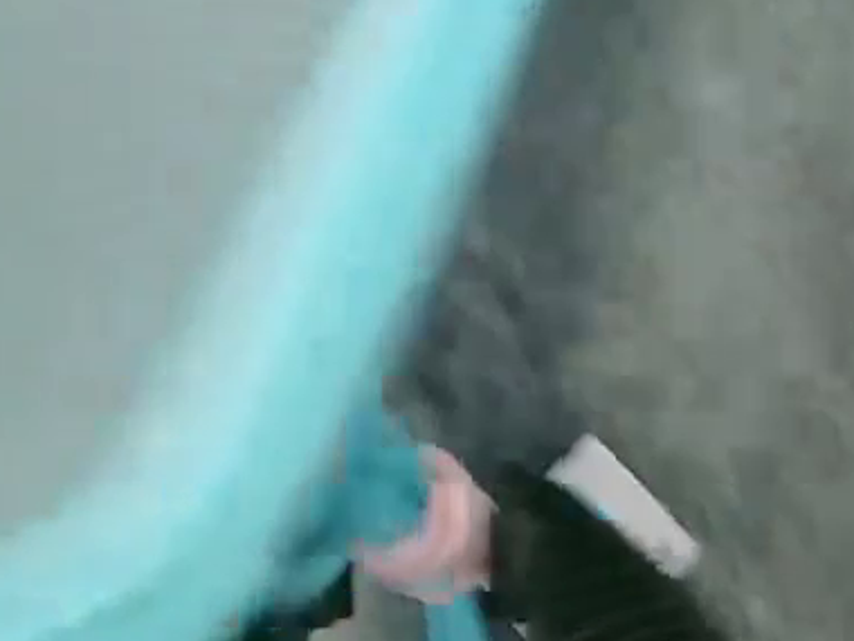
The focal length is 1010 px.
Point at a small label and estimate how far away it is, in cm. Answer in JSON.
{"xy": [601, 468], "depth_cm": 15.2}
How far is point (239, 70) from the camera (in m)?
0.142
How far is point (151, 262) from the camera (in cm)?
14.1
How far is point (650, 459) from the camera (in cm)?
15.6
